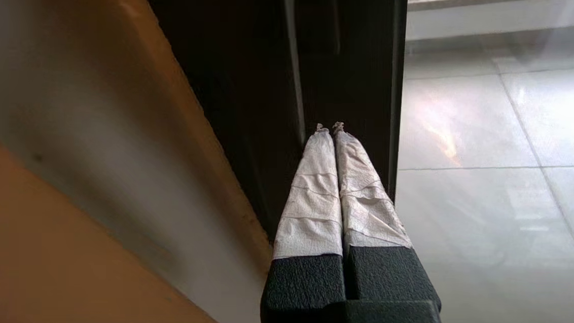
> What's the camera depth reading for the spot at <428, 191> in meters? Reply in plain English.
About 1.20 m.
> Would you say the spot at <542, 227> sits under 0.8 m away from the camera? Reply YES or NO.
NO.
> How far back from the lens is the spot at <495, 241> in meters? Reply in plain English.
I'd estimate 1.04 m.
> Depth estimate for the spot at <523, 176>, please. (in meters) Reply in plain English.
I'd estimate 1.16 m.
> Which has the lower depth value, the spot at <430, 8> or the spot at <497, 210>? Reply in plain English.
Should be the spot at <497, 210>.
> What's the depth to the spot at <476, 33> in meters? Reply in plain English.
Approximately 1.57 m.
